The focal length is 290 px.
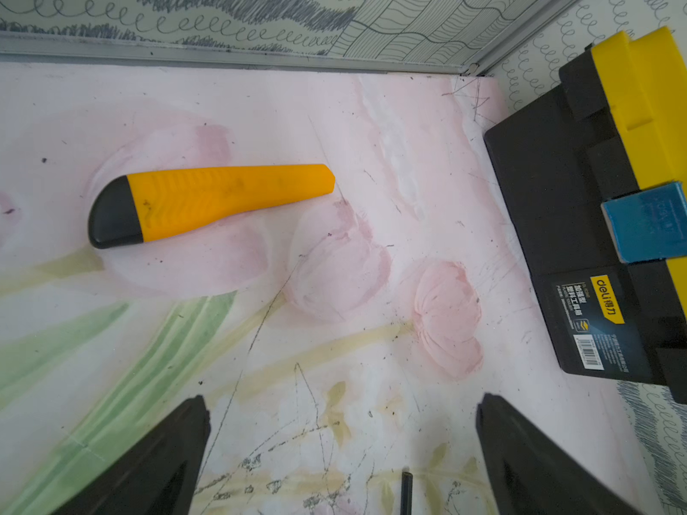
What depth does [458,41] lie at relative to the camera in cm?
43.7

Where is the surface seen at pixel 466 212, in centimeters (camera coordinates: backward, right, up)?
(-34.9, 14.9, 5.1)

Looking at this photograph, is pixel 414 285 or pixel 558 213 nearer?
pixel 414 285

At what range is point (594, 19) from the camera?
1.334 feet

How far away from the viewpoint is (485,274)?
1.126 feet

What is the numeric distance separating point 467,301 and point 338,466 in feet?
0.66

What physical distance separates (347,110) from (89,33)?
0.643 ft

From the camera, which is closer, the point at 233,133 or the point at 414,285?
the point at 233,133

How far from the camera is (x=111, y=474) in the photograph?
0.07 m

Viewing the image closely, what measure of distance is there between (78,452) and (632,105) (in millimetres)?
475

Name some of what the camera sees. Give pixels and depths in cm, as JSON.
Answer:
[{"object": "yellow tag", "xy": [606, 305], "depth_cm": 33.7}, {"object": "toolbox", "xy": [552, 187], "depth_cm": 35.3}, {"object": "blue latch", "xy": [651, 228], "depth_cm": 28.4}, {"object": "white barcode sticker", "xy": [588, 352], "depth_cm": 36.2}]

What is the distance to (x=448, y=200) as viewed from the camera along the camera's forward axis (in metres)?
0.33

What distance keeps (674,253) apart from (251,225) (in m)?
0.39

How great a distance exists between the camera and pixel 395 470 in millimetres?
219

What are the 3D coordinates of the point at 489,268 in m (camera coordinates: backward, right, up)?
(-0.350, 0.177, -0.012)

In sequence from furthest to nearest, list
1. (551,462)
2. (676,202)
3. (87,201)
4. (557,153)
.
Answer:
(557,153)
(676,202)
(87,201)
(551,462)

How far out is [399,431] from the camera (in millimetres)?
228

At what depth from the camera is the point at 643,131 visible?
0.27m
